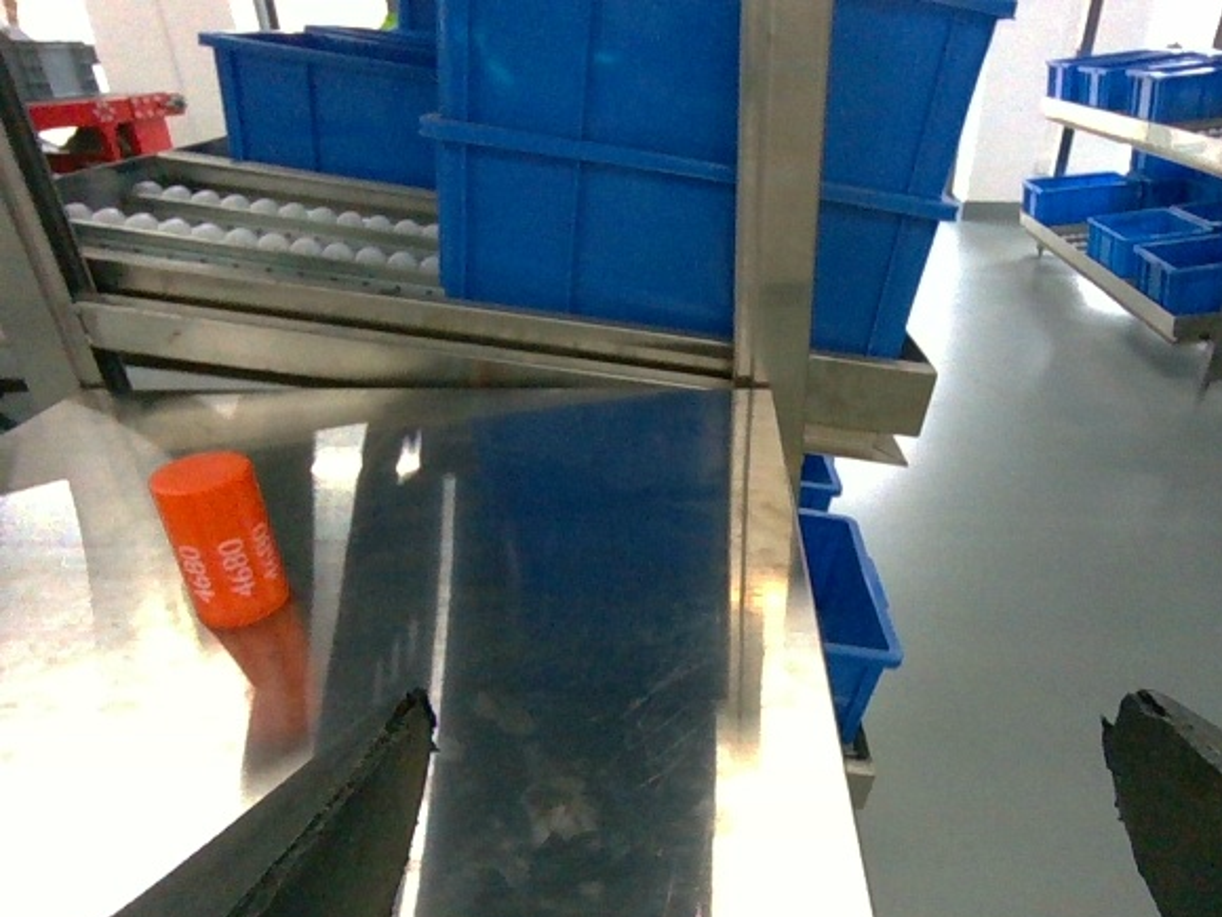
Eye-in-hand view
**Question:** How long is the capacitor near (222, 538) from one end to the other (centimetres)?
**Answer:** Approximately 9.6 centimetres.

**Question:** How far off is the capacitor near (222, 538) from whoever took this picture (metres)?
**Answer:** The camera is 0.424 metres from the capacitor near (222, 538).

